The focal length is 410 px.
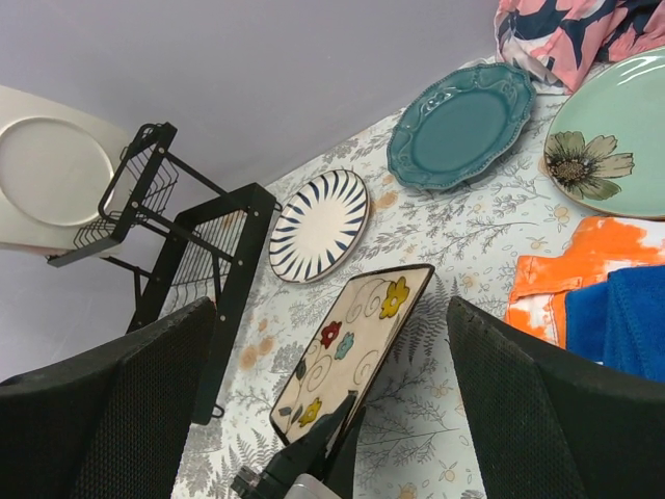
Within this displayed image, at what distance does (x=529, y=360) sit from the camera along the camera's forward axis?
0.087m

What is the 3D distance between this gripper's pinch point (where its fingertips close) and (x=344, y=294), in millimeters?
373

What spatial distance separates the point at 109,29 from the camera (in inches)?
24.27

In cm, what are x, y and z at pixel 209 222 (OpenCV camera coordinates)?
(-28.0, -7.1, 92.6)

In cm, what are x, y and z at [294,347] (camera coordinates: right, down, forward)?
(-5.4, 13.1, 57.3)

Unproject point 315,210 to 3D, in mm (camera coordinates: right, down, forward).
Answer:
(-29, -72, 678)

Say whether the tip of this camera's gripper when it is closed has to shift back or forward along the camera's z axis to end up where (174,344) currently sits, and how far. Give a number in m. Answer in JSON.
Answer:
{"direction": "back", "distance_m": 0.038}

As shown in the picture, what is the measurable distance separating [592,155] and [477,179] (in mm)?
126

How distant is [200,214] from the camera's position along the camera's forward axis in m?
0.846

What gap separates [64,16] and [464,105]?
1.980 ft

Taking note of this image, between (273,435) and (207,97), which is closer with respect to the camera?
(273,435)

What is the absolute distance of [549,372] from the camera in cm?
8.0

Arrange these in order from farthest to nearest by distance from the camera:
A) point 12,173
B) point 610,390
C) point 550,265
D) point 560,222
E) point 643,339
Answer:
1. point 12,173
2. point 560,222
3. point 550,265
4. point 643,339
5. point 610,390

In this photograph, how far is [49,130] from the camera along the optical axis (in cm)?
57.6

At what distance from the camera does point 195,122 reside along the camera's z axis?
75.1 centimetres

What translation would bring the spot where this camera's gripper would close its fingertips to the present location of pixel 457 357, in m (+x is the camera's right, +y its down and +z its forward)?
(0.043, 0.015, -0.015)

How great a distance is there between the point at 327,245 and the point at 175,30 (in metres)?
0.400

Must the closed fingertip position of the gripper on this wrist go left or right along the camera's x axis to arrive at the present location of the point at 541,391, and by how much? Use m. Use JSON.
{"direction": "right", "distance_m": 0.043}

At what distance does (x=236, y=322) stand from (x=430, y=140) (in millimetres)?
399

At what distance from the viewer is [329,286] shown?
0.584 meters

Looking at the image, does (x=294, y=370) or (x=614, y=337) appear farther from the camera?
(x=294, y=370)

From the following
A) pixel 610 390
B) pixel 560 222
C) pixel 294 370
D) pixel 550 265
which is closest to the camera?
pixel 610 390

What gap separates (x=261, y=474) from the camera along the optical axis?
0.255 m

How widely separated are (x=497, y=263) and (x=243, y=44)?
0.495m

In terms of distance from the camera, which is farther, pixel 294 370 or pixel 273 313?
pixel 273 313

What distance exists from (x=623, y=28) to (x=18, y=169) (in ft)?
2.474

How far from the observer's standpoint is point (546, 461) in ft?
0.259
